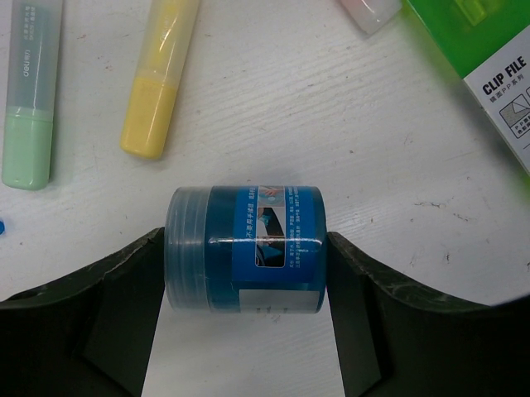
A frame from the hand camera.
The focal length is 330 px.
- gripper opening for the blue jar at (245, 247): 6.3cm
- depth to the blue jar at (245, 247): 12.4cm
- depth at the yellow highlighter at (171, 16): 16.9cm
